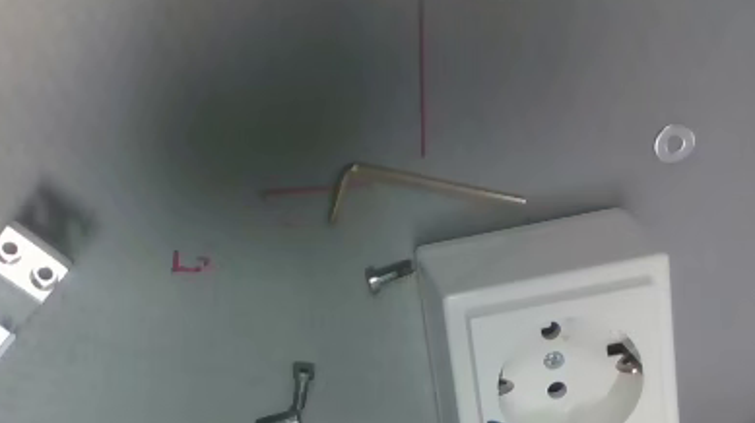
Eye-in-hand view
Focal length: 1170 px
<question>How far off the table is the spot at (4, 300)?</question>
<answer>1.0 inches</answer>
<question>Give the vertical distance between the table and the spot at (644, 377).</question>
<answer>2.0 inches</answer>
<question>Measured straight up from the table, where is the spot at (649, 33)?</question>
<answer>0.0 inches</answer>
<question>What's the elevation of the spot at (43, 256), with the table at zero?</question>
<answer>1.2 inches</answer>
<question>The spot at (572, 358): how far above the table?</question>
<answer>1.5 inches</answer>
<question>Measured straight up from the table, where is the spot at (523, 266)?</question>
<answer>1.4 inches</answer>
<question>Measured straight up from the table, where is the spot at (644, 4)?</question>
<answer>0.0 inches</answer>
